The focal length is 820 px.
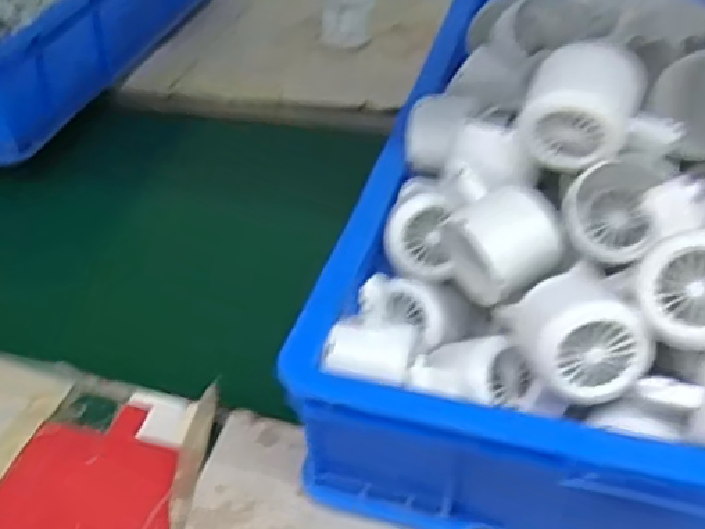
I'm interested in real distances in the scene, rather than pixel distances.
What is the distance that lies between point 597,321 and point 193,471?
273mm

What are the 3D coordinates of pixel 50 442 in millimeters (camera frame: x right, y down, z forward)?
(-217, 127, 560)

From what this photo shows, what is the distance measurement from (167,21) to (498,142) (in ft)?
2.179

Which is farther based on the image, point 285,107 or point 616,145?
point 285,107

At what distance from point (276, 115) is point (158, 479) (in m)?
0.507

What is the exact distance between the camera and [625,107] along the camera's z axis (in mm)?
484

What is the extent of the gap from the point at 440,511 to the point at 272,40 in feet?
2.243

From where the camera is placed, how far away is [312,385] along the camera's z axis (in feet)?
1.498

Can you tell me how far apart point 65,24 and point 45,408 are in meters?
0.448

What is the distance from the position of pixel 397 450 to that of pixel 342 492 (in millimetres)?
57

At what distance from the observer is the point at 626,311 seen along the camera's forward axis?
43.1 centimetres

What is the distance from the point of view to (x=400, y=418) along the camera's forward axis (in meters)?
0.453

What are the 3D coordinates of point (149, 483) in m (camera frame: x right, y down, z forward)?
(-0.137, 0.146, 0.530)

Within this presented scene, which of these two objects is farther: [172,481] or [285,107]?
[285,107]

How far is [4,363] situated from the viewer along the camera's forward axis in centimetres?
62.8

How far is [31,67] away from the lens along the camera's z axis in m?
0.790

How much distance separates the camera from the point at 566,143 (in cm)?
48.7

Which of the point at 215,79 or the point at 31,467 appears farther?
the point at 215,79

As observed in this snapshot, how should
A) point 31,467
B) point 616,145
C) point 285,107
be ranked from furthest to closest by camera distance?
point 285,107, point 31,467, point 616,145

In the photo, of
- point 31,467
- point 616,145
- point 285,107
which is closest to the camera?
point 616,145

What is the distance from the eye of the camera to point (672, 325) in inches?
16.55

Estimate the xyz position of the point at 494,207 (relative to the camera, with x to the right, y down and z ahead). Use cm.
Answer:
(7.7, -3.2, 48.5)

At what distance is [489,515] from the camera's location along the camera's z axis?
49.6 centimetres
